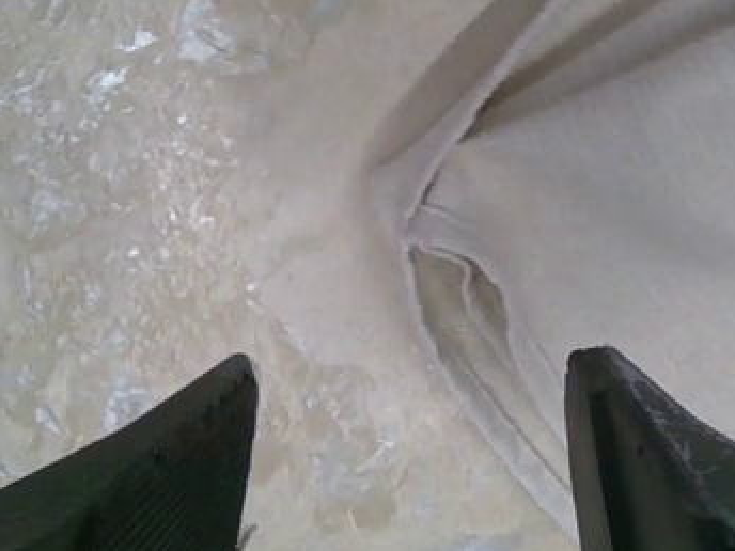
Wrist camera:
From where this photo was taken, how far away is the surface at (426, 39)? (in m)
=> 0.230 meters
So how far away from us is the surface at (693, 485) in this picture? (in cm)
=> 9.1 centimeters
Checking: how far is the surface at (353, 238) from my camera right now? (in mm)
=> 251 millimeters
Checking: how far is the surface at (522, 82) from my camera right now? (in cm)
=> 23.5 centimeters
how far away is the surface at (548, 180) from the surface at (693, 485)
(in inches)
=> 6.4 inches
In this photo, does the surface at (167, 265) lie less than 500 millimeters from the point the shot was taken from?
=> yes
